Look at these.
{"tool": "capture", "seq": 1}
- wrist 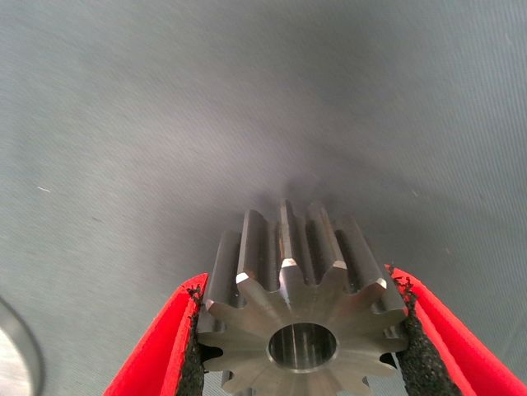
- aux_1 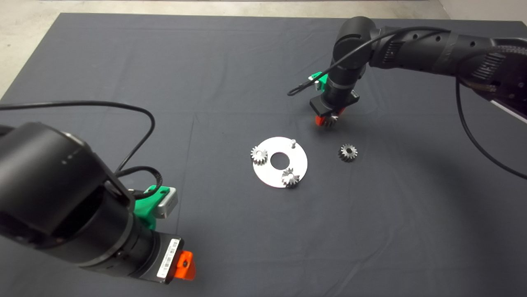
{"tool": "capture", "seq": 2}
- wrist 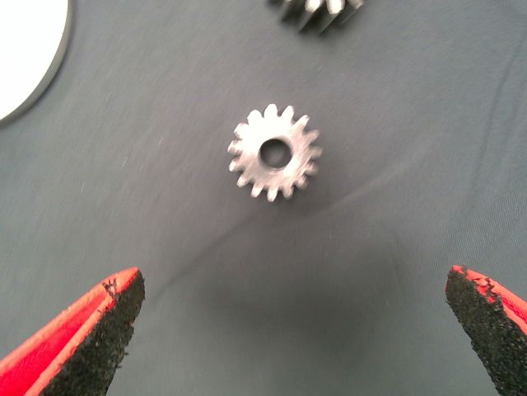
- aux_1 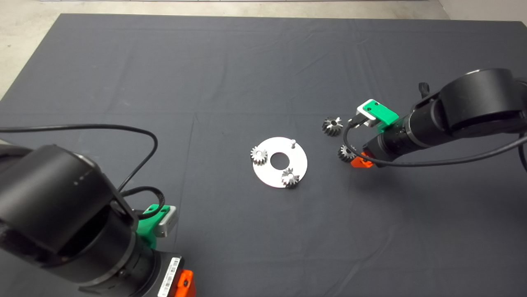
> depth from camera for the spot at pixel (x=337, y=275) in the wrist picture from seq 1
around 6.6 centimeters
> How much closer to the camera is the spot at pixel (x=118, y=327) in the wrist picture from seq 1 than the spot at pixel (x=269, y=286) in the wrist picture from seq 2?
4.3 centimeters
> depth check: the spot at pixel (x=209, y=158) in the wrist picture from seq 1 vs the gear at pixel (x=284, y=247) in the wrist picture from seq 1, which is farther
the spot at pixel (x=209, y=158) in the wrist picture from seq 1
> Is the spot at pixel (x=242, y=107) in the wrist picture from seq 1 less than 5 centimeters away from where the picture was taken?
nope
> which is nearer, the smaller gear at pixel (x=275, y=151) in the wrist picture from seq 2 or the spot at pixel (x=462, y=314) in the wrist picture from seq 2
the spot at pixel (x=462, y=314) in the wrist picture from seq 2
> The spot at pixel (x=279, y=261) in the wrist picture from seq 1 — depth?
around 7.1 centimeters
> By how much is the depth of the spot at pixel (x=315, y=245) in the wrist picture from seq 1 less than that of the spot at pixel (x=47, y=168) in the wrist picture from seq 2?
7.6 centimeters
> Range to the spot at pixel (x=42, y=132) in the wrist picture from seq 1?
around 9.3 centimeters
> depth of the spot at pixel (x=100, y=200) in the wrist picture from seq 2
around 15.6 centimeters
